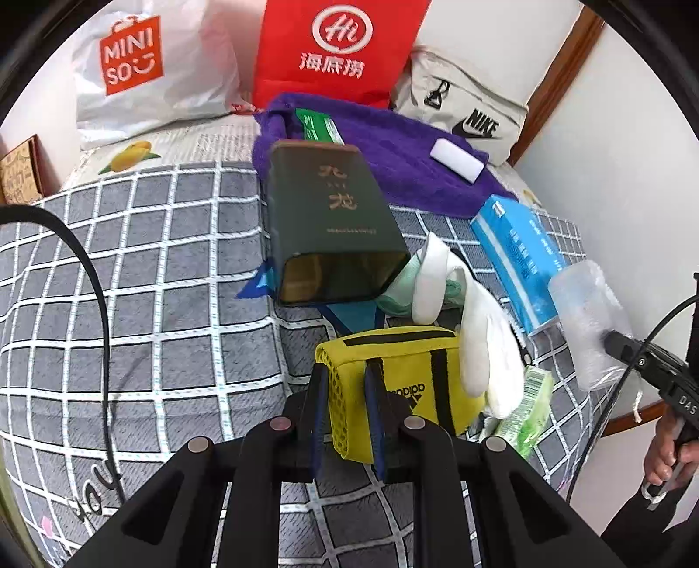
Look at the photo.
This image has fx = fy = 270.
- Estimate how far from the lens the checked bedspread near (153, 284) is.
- 16.1 centimeters
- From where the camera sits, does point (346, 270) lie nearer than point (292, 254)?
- no
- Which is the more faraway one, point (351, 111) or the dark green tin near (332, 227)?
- point (351, 111)
